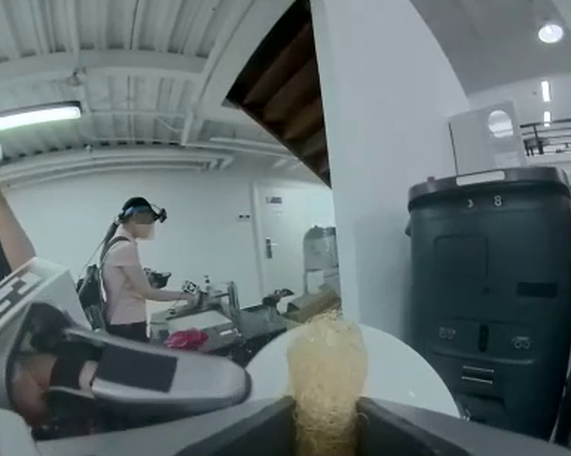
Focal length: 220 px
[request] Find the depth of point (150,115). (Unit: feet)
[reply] Estimated at 7.2 ft.
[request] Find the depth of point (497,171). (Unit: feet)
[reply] Estimated at 1.4 ft.
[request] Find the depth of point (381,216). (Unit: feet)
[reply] Estimated at 2.9 ft.
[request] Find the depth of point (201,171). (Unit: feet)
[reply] Estimated at 10.9 ft.
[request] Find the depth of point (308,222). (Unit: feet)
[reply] Estimated at 13.3 ft.
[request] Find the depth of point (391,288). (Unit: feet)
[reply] Estimated at 2.8 ft.
